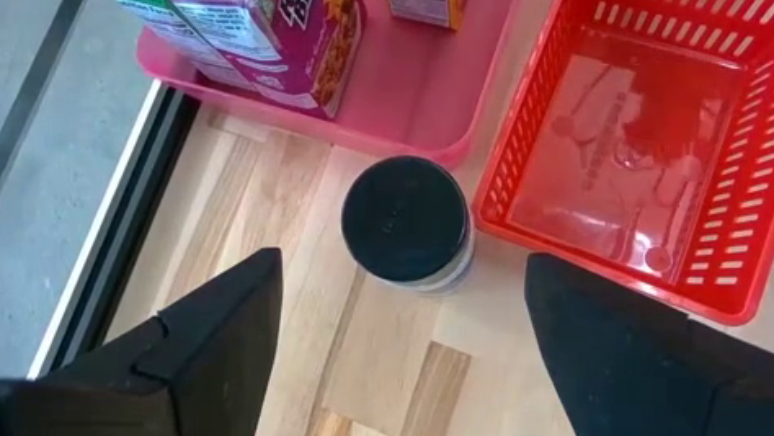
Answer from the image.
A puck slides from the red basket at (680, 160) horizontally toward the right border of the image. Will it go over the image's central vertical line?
no
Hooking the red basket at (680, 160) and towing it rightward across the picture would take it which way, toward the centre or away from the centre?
away from the centre
